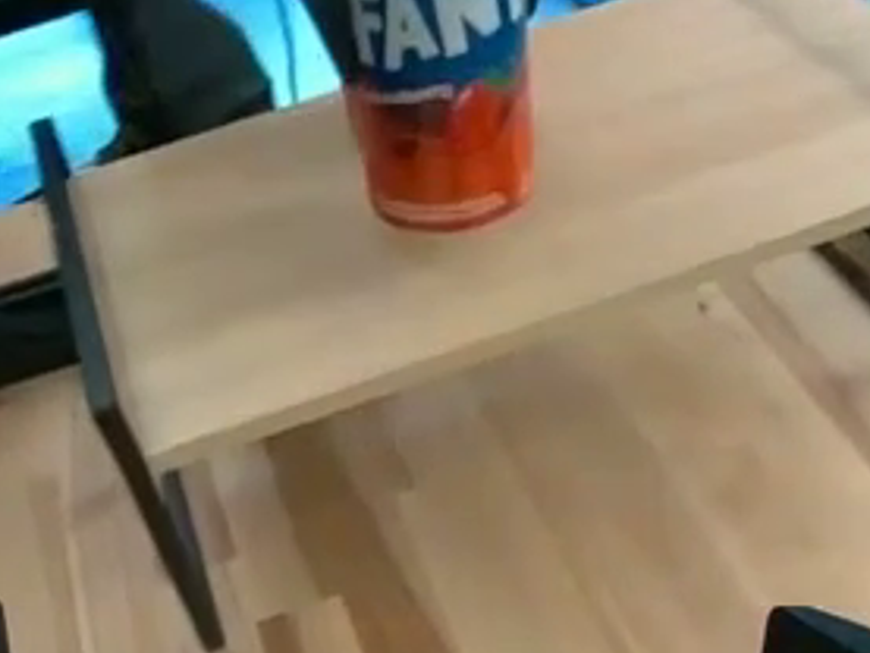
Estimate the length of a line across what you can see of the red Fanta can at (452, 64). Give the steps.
Physical size ≈ 6.0 cm
Endpoints: (355, 66), (525, 63)
Apparent size = √((525 − 355)² + (66 − 63)²) = 170 px
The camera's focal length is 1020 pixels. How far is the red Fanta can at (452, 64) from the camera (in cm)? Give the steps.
Distance = focal length × physical size ÷ apparent size = 1020 × 6.0 ÷ 170 = 36.0 cm
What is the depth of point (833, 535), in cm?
48.1
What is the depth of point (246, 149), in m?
0.498
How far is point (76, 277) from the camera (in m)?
0.409
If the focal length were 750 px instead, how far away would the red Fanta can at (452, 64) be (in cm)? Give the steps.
Distance = focal length × physical size ÷ apparent size = 750 × 6.0 ÷ 170 = 26.5 cm
